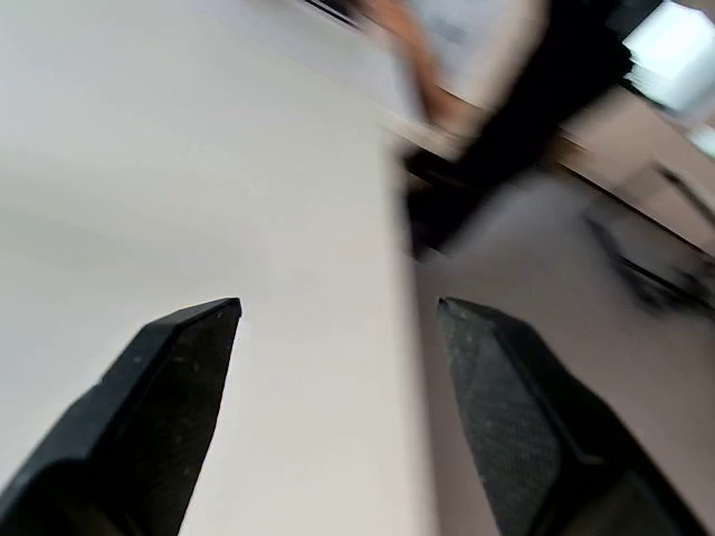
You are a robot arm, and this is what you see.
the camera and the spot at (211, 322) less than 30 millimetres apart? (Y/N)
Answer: N
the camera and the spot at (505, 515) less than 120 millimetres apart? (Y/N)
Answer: Y
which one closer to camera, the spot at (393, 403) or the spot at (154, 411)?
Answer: the spot at (154, 411)
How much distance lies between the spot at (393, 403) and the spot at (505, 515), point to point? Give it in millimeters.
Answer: 144 millimetres
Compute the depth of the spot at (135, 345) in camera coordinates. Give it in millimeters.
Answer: 64 millimetres
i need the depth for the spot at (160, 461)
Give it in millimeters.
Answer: 61 millimetres
